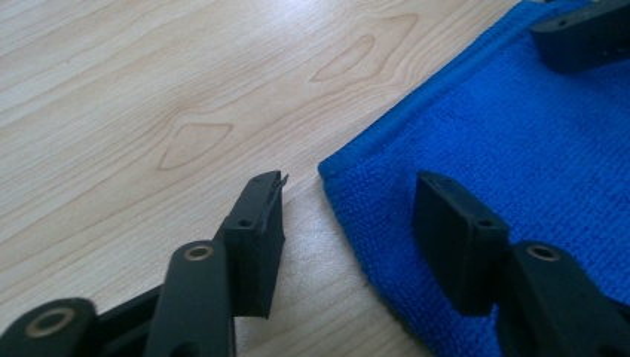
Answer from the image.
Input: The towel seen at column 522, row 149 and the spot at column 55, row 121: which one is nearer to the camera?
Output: The towel seen at column 522, row 149.
